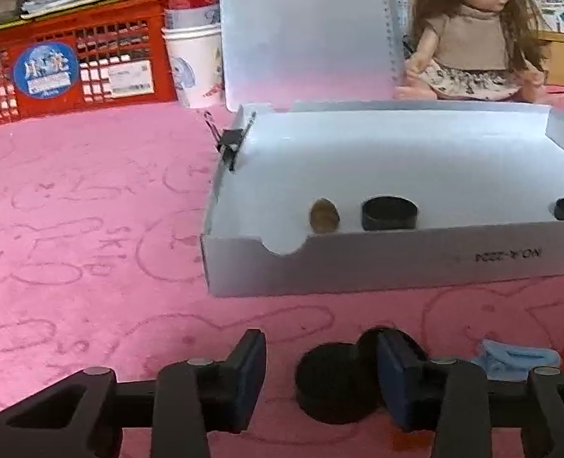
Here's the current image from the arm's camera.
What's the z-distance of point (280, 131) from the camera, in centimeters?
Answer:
Depth: 41 centimeters.
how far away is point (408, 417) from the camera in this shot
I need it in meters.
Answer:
Its depth is about 0.10 meters.
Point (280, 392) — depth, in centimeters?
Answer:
Point (280, 392) sits about 18 centimeters away.
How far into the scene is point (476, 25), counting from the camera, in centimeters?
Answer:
It's roughly 51 centimeters from the lens.
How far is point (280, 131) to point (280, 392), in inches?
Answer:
Roughly 11 inches.
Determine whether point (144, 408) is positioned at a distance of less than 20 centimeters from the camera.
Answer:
yes
